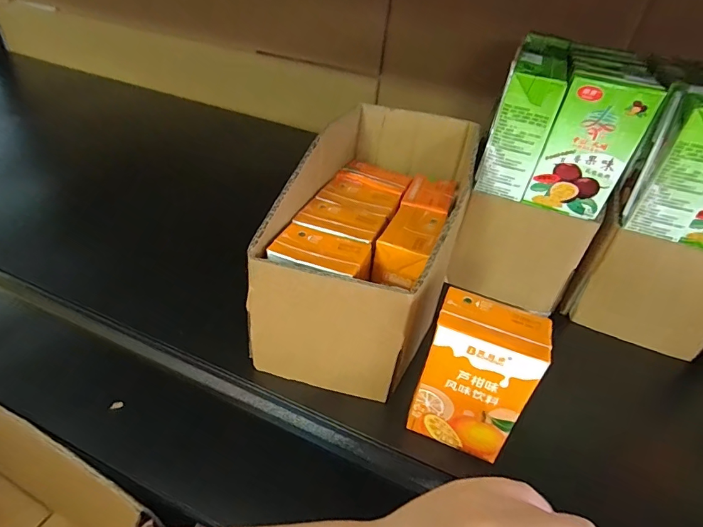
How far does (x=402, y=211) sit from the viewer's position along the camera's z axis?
34.5 centimetres

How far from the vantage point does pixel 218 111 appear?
847 mm

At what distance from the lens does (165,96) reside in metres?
0.76

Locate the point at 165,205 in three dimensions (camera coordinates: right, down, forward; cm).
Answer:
(-38.2, -11.9, 86.5)

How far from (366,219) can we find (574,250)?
20.0 cm

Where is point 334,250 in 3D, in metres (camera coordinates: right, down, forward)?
(-0.012, -0.009, 0.296)

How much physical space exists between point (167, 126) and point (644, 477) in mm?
912

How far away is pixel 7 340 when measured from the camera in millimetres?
759

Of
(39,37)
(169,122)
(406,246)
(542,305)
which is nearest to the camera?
(406,246)

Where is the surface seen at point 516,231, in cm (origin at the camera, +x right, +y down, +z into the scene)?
(15.2, -2.9, 38.8)

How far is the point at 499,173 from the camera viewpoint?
1.193 feet

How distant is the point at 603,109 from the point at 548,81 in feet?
0.18

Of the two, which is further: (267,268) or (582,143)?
(582,143)

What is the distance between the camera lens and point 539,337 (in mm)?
244

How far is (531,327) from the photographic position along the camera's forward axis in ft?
0.82

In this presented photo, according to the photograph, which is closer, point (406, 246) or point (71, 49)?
point (406, 246)

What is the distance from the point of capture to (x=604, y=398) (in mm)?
534

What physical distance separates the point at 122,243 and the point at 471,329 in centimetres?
76.9

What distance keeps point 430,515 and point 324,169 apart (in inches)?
10.41

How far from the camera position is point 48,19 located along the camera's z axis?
108.9cm

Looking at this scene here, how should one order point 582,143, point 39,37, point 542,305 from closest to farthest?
point 582,143
point 542,305
point 39,37

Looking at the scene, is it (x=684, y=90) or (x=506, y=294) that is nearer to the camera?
(x=684, y=90)
